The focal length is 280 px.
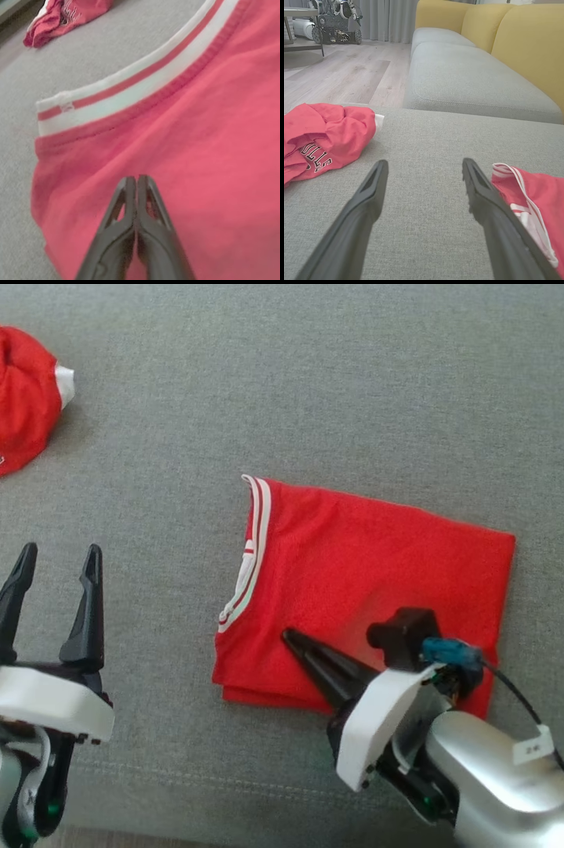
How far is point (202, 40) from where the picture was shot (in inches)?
5.40

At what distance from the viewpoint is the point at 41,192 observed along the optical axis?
12.5cm

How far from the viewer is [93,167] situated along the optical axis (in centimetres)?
11.9

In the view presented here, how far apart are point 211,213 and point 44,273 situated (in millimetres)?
113

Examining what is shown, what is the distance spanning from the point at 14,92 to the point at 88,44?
0.328ft

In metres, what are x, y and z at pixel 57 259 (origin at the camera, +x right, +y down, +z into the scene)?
(-0.034, 0.049, 0.108)

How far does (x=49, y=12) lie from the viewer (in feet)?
1.224

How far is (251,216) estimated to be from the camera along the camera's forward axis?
0.265 feet

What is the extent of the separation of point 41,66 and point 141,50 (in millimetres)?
143

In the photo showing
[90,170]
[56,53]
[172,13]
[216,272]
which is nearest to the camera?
[216,272]

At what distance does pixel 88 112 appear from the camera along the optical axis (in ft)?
0.393

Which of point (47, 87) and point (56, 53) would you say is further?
point (56, 53)

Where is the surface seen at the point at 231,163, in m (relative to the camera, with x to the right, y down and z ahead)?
(0.032, 0.009, 0.098)

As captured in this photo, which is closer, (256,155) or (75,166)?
(256,155)

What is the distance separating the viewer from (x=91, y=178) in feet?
0.370

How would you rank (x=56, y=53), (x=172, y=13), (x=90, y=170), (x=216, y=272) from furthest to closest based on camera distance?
(x=56, y=53)
(x=172, y=13)
(x=90, y=170)
(x=216, y=272)

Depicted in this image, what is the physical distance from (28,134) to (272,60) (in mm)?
196

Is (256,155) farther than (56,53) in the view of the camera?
No

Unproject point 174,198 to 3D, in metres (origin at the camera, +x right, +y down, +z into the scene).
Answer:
(0.012, 0.021, 0.098)

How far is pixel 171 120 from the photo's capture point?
0.373ft

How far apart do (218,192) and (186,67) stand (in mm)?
63

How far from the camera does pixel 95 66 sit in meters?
0.252

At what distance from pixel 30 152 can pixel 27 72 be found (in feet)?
0.483
